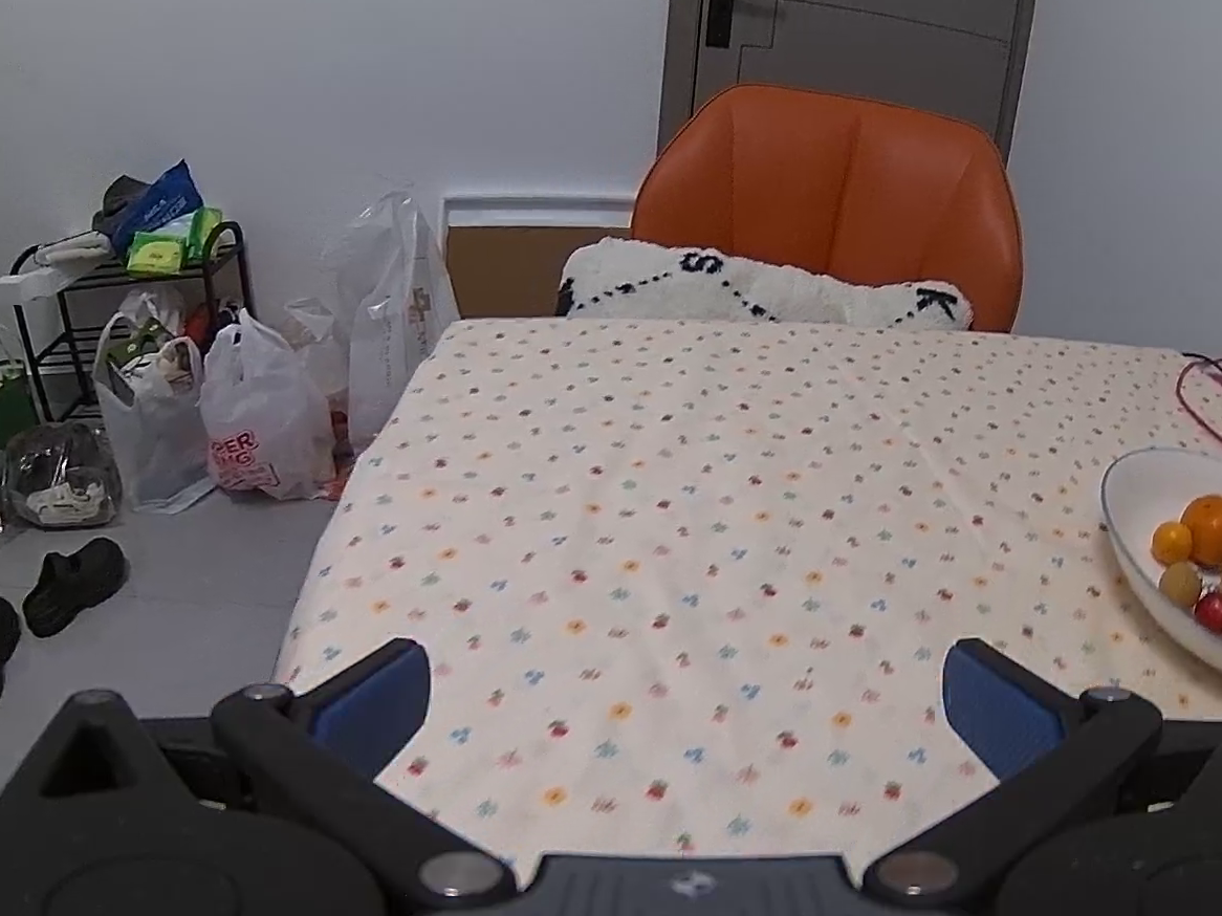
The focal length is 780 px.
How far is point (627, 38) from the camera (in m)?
1.542
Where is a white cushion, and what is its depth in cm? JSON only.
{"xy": [764, 290], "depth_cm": 87.4}
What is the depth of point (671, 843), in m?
0.249
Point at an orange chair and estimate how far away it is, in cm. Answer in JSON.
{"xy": [837, 212], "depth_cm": 94.6}
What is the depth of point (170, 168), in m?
1.478
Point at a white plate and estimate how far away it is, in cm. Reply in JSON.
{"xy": [1131, 495], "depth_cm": 41.4}
